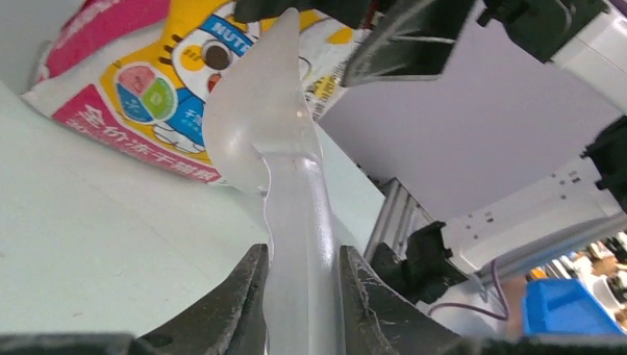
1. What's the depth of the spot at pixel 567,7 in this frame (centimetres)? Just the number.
32.7
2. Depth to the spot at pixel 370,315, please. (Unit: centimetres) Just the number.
8.5
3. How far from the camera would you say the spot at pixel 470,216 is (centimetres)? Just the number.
58.0
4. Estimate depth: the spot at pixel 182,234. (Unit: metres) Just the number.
0.496
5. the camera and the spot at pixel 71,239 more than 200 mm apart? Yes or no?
yes
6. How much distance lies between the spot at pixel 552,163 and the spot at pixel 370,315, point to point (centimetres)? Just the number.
85.0
